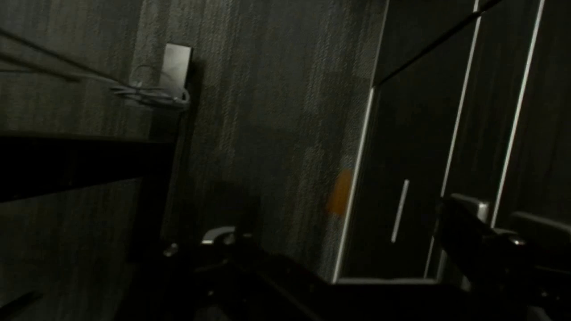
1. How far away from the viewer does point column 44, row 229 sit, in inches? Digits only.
38.3
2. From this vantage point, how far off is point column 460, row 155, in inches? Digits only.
12.5
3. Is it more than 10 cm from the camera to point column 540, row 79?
Yes
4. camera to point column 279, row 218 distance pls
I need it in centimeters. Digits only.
96.8
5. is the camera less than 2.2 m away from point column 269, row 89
Yes
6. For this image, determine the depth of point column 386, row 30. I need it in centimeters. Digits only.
72.8
